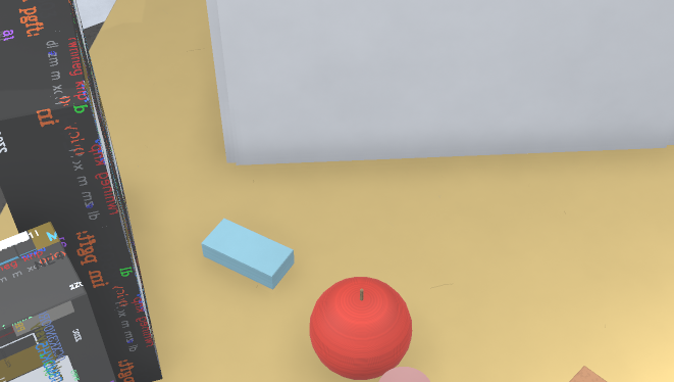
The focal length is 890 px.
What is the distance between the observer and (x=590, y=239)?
745 mm

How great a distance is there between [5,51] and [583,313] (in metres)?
0.457

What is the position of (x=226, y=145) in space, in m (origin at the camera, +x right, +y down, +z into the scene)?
(-0.098, -0.040, 0.794)

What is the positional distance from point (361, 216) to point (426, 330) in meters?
0.127

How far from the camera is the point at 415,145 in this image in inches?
31.58

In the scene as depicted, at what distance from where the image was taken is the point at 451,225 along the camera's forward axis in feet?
2.482

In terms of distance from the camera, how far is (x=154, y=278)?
2.355 feet

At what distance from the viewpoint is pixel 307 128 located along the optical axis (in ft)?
2.559

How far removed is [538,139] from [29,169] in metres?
0.477

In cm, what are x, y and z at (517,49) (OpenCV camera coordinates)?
(14.7, -11.5, 73.1)

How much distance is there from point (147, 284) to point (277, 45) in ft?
0.713

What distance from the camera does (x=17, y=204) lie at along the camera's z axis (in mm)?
495

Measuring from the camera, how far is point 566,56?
29.11 inches

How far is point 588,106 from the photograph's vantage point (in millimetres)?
780

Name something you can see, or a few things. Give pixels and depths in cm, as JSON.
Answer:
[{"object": "block", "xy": [248, 253], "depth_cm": 71.2}, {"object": "box", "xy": [57, 142], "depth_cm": 47.4}]
